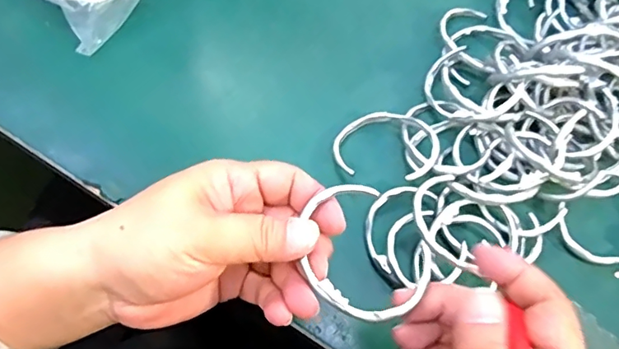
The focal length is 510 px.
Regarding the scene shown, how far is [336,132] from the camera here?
35.1 cm

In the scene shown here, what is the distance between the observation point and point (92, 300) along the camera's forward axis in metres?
0.232

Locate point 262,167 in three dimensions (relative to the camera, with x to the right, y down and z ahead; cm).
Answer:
(-2.4, -0.3, 25.6)

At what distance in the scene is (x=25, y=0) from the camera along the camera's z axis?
383 millimetres

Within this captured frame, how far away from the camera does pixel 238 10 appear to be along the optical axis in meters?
0.404

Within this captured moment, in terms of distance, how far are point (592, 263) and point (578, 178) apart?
0.059 meters

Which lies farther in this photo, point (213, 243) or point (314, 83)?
point (314, 83)

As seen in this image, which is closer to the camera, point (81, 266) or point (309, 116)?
point (81, 266)

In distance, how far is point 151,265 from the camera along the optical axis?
0.216 metres

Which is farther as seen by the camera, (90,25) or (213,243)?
(90,25)

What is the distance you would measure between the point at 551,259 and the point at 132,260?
0.249 m

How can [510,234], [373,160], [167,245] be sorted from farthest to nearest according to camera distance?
1. [373,160]
2. [510,234]
3. [167,245]

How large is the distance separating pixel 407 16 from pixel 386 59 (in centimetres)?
4.9

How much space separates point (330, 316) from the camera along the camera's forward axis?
0.994 feet

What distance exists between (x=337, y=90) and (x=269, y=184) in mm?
142

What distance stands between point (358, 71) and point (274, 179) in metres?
0.158

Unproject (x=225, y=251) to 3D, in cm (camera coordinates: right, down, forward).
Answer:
(-3.7, 3.4, 22.5)

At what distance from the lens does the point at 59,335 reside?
24.2cm

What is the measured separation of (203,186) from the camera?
0.789 ft

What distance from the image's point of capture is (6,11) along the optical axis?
1.262 ft

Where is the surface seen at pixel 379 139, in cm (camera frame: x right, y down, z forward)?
(4.8, -2.4, 35.6)

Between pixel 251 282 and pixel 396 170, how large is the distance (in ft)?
0.444

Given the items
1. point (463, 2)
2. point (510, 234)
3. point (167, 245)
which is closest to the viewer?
point (167, 245)
